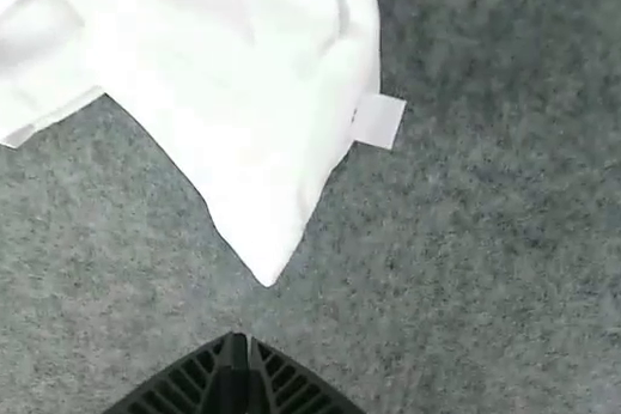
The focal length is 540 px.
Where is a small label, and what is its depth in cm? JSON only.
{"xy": [378, 115], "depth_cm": 19.3}
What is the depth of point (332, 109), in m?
0.186
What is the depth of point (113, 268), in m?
0.222
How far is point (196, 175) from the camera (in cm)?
20.2
